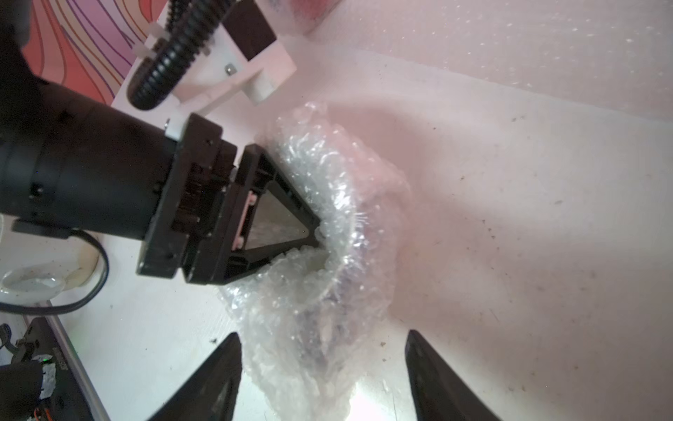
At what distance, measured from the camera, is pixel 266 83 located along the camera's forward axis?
0.14 m

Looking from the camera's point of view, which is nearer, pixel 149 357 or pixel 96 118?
pixel 96 118

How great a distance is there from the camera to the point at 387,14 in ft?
0.81

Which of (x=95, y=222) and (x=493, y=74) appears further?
(x=493, y=74)

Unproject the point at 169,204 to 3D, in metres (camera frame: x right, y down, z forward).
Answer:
(-0.066, -0.002, 0.100)

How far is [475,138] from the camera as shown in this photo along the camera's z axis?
18.3 centimetres

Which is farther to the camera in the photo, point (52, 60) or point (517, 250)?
point (52, 60)

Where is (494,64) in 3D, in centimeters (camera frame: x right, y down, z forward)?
(13.8, -11.1, 19.3)

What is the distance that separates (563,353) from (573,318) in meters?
0.02

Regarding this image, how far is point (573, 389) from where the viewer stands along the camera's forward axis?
0.427 feet

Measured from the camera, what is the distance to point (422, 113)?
205mm

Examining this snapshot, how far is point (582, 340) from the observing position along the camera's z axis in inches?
5.26

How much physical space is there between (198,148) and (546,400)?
8.74 inches

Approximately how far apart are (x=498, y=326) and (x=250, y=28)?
0.22 metres

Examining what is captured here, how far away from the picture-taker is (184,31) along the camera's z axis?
0.09m

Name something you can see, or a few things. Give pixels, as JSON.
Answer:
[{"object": "crumpled bubble wrap", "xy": [328, 226]}, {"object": "white mug", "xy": [33, 283]}]

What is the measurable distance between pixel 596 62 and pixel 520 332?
0.18m

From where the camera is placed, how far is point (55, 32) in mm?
408
